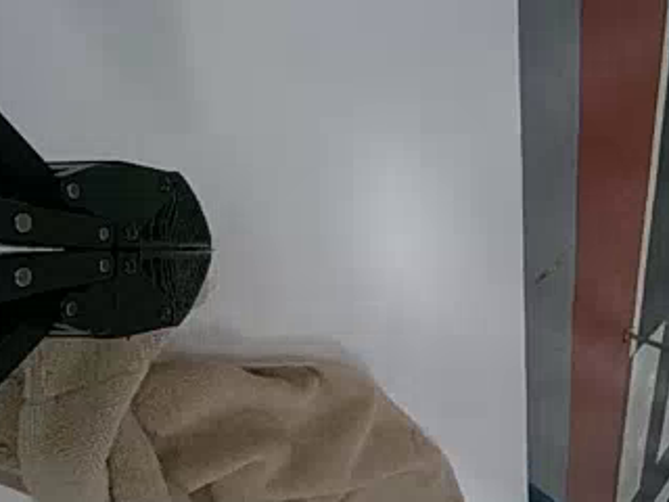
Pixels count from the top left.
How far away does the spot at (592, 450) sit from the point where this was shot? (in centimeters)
333.4
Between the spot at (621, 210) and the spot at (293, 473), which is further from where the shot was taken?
spot at (621, 210)
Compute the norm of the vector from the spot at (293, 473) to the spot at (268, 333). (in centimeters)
11.6
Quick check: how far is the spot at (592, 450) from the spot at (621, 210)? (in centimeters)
197.1
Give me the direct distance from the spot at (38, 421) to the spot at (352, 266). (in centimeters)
23.6
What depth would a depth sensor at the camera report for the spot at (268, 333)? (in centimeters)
36.0
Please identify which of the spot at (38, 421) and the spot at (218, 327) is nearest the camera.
spot at (38, 421)
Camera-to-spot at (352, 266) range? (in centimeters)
38.8
